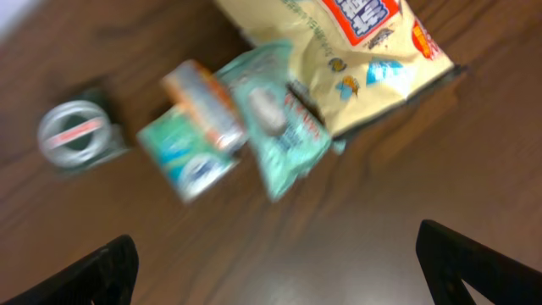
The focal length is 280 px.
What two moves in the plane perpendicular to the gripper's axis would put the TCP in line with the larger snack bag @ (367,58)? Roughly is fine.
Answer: Move 8 centimeters right and 5 centimeters up.
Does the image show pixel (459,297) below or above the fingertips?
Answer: In the image, pixel (459,297) is below the fingertips.
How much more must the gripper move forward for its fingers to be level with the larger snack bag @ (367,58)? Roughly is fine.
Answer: 16 centimeters along the approach axis.
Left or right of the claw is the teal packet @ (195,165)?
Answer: I'm going with left.
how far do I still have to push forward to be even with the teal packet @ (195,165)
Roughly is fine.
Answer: About 14 centimeters along the axis.
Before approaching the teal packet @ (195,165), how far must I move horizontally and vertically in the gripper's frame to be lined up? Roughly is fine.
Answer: Move 7 centimeters left and 4 centimeters down.
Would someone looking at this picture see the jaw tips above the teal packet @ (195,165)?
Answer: No.
